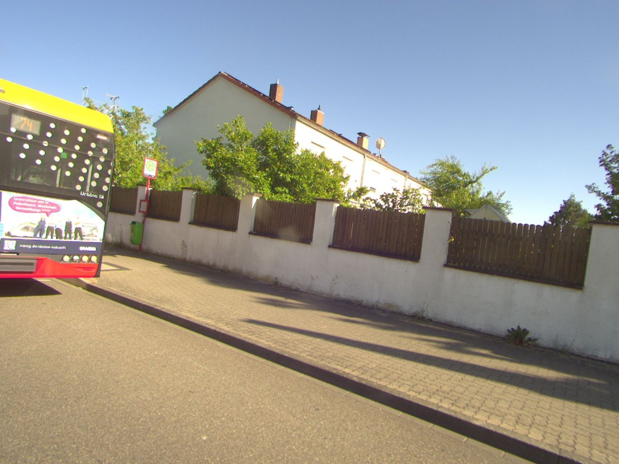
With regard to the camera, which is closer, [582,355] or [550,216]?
[582,355]

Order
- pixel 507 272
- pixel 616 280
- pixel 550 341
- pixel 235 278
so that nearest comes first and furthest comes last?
pixel 616 280
pixel 550 341
pixel 507 272
pixel 235 278

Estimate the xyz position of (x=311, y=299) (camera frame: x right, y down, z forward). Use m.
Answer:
(0.05, 1.43, 8.41)

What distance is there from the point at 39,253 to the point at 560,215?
2331cm

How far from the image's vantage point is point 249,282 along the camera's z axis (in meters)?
9.68

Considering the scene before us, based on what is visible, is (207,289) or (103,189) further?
(207,289)

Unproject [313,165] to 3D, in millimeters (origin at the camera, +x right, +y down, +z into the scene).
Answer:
(122, -1901, 11374)

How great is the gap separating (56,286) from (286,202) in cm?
560

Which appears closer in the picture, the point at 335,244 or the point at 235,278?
the point at 335,244

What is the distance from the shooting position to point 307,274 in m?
8.93

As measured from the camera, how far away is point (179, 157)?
20.8 metres

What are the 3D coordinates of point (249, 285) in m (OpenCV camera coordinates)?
(-1.45, 1.25, 9.30)

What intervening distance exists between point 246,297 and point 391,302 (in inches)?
116

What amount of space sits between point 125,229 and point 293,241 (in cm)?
763

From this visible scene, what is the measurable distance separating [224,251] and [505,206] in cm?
1145

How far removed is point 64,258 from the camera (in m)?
5.99

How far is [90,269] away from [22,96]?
252 centimetres

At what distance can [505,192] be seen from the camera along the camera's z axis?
15850 mm

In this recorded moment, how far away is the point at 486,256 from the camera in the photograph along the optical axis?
6.64 meters

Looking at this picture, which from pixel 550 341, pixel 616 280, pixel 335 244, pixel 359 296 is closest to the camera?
pixel 616 280

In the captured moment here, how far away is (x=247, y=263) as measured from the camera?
33.4 feet

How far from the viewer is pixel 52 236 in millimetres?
5818

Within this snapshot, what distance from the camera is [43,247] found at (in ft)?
18.9
